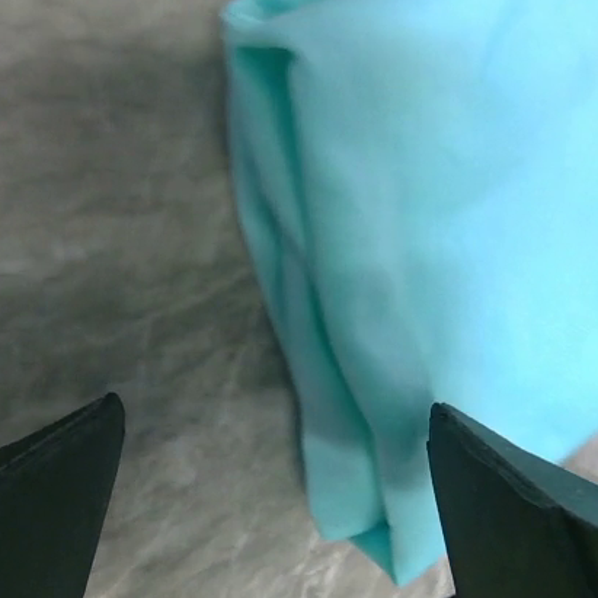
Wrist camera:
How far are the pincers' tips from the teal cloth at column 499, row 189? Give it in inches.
3.5 inches

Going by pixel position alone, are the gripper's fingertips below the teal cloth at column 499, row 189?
yes

